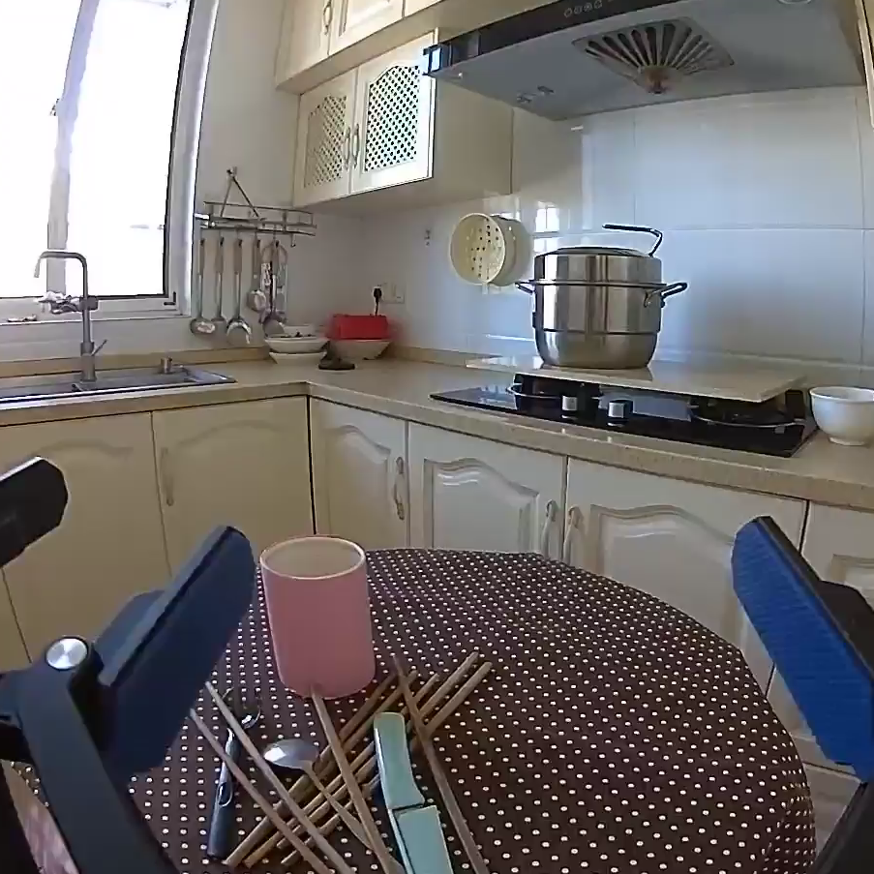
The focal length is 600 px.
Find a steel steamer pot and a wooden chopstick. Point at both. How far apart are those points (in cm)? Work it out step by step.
Steel steamer pot: pixel (599, 299), depth ~ 119.4 cm
Wooden chopstick: pixel (438, 770), depth ~ 31.4 cm
Offset in the image plane ~ 45.4 cm
Depth offset = 119.4 - 31.4 = 88.0 cm
Distance = sqrt(offset in the image plane**2 + depth offset**2) = sqrt(45.4**2 + 88.0**2) = 99.0 cm
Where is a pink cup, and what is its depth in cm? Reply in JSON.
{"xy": [315, 579], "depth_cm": 38.8}
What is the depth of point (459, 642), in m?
0.495
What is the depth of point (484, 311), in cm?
189.9
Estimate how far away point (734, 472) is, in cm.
79.1
